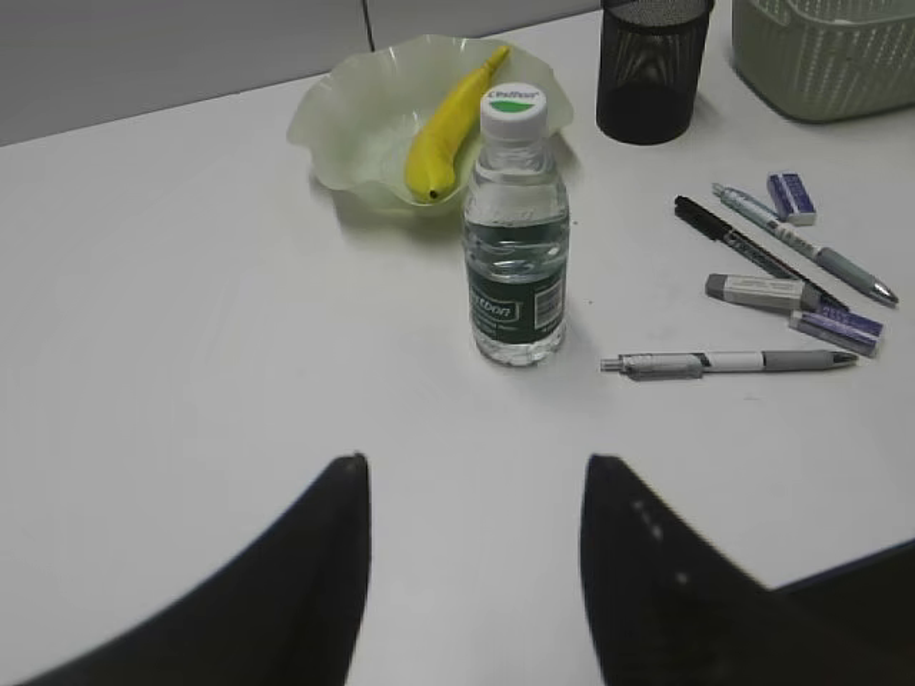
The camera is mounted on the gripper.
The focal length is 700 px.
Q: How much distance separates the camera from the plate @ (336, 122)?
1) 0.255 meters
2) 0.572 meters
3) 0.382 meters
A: 2) 0.572 meters
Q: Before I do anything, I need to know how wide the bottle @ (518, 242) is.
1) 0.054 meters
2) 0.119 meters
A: 1) 0.054 meters
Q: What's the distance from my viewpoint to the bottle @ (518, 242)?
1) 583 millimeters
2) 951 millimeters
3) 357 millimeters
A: 3) 357 millimeters
